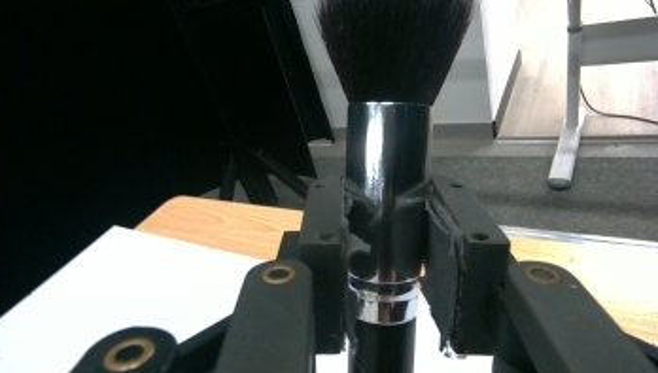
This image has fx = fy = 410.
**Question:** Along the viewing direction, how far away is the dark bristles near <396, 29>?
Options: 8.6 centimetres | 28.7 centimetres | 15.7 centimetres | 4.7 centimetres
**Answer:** 8.6 centimetres

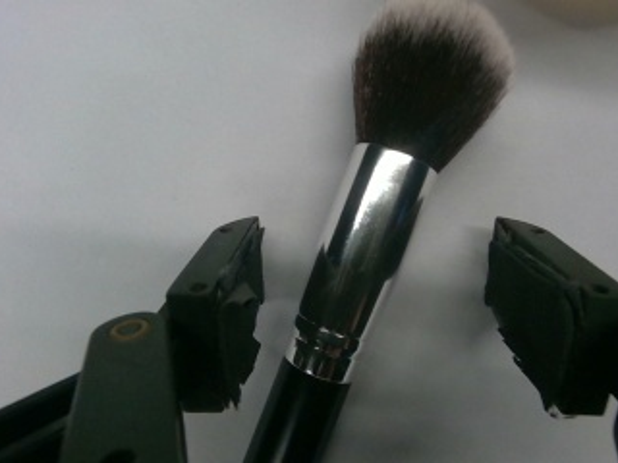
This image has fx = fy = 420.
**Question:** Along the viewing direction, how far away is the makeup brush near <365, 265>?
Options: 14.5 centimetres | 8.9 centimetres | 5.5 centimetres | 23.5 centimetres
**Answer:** 8.9 centimetres

